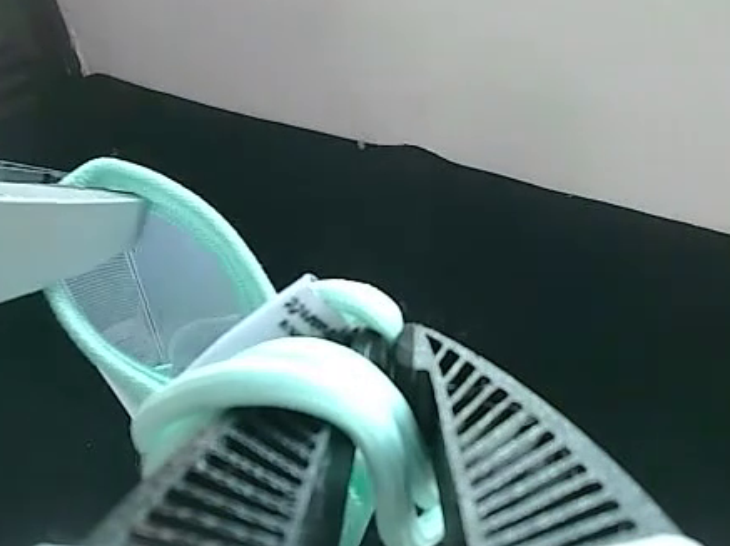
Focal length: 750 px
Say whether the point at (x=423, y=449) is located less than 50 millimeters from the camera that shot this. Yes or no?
No

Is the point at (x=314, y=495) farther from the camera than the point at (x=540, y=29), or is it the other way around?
The point at (x=540, y=29)

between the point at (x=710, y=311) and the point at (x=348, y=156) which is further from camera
The point at (x=348, y=156)

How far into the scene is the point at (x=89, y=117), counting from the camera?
727 millimeters

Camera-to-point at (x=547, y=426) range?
104 millimeters

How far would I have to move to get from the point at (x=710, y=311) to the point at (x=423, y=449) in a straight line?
395 millimeters

